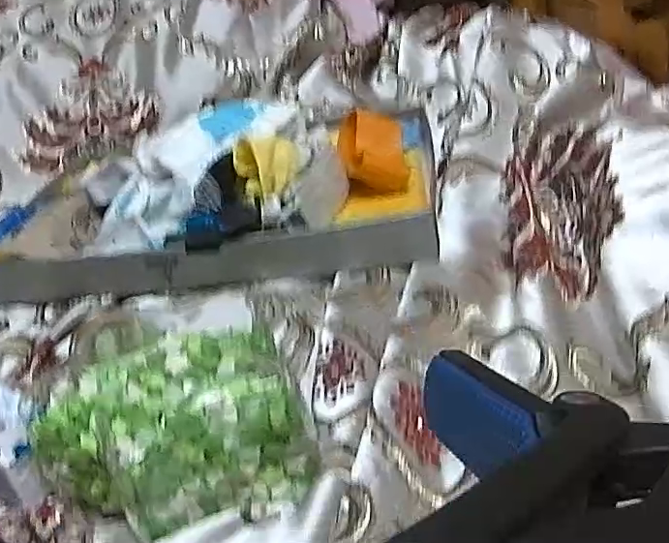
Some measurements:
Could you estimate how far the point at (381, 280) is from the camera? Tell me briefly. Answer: Close to 45.1 cm.
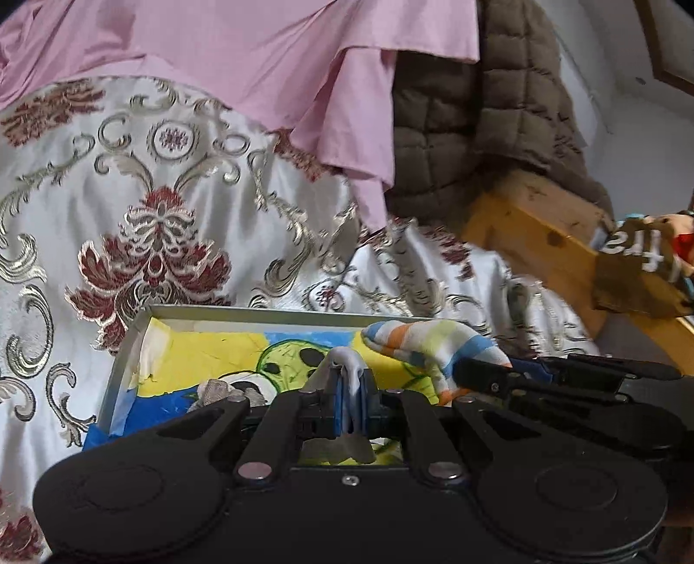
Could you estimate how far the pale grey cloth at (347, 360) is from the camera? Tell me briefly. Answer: Close to 14.6 cm.
